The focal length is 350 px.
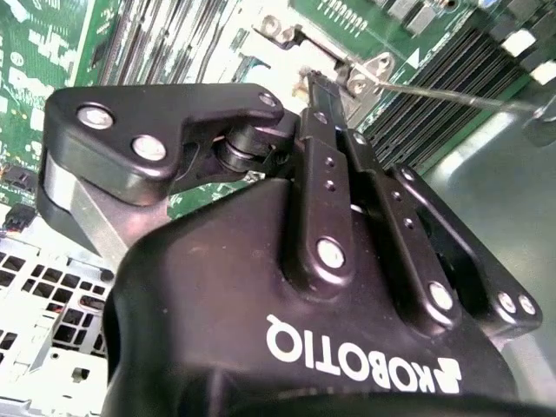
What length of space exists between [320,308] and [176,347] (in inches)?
1.00

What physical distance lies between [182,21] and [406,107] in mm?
106

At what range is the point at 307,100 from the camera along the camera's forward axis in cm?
15.7

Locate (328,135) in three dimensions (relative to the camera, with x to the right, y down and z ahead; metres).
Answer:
(0.016, -0.022, 0.107)

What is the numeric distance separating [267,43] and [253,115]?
5.7 cm

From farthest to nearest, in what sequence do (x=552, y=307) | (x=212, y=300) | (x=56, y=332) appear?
(x=56, y=332)
(x=552, y=307)
(x=212, y=300)

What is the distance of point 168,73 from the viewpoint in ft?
0.501

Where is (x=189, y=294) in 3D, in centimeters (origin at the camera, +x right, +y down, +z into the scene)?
(-1.3, 1.3, 5.2)

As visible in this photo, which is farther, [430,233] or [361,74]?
[361,74]

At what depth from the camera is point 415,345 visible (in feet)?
0.210

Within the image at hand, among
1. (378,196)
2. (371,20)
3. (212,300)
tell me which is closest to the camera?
(212,300)

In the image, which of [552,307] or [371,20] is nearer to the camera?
[552,307]

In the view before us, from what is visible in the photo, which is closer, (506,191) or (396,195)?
(396,195)

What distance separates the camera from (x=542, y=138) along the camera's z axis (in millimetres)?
148

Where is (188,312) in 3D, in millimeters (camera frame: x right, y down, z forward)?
(-13, 15, 50)

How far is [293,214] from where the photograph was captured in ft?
0.239

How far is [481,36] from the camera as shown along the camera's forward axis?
0.140m

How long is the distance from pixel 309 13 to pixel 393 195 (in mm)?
90

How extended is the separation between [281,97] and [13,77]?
0.124 m

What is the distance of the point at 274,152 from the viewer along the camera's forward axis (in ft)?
0.360

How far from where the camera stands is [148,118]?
76mm

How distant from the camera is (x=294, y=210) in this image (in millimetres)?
73

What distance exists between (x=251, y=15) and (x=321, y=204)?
0.101m
